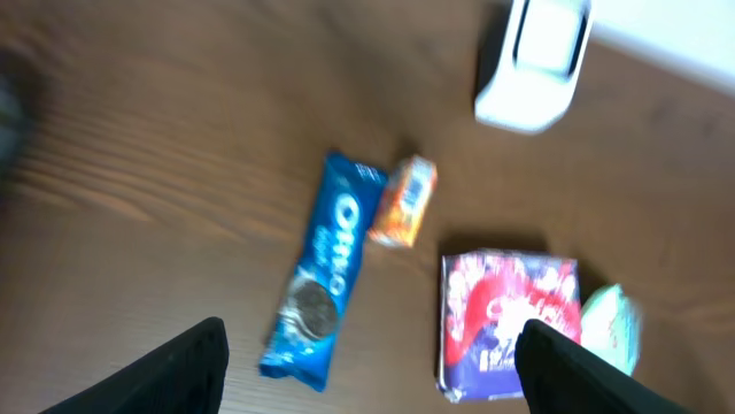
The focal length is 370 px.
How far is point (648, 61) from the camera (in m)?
0.49
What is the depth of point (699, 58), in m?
0.47
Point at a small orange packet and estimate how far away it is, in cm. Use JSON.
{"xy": [411, 182], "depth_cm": 32.1}
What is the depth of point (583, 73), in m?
0.46
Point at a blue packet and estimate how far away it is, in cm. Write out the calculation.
Pixel: (296, 357)
Endpoints: (292, 375), (355, 164)
Apparent size = sqrt((355 - 292)^2 + (375 - 164)^2) = 220 px
Actual size: about 19.0 cm
Distance from the camera = focal length * actual size / apparent size = 370 * 19.0 / 220 = 32.0 cm
